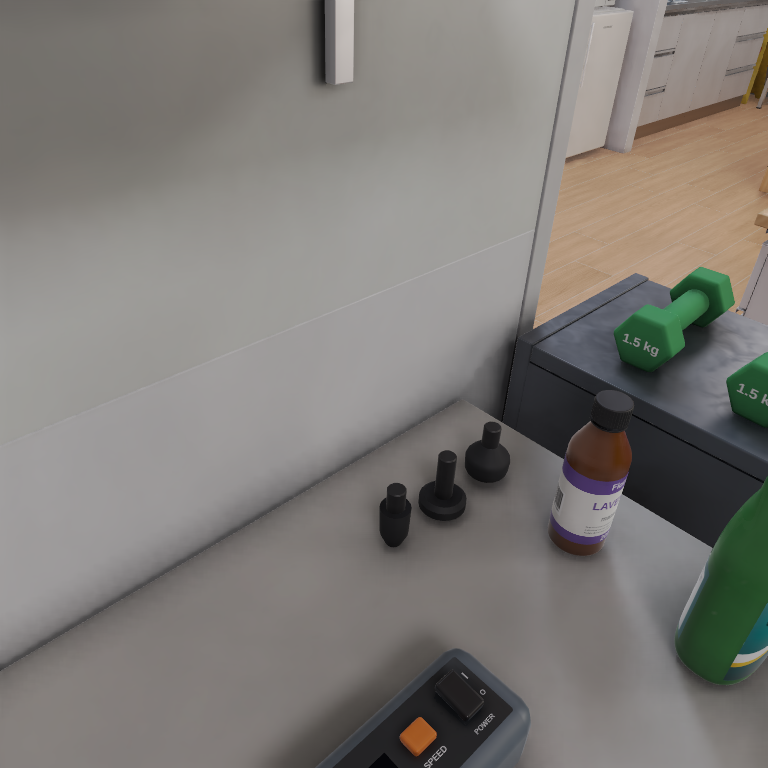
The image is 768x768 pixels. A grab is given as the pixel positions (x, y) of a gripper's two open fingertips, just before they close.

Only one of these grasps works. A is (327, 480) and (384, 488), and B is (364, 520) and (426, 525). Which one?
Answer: B

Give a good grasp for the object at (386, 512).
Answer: [[366, 516], [424, 519]]

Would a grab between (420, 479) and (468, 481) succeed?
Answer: Yes

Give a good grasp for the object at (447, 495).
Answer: [[422, 482], [465, 488]]

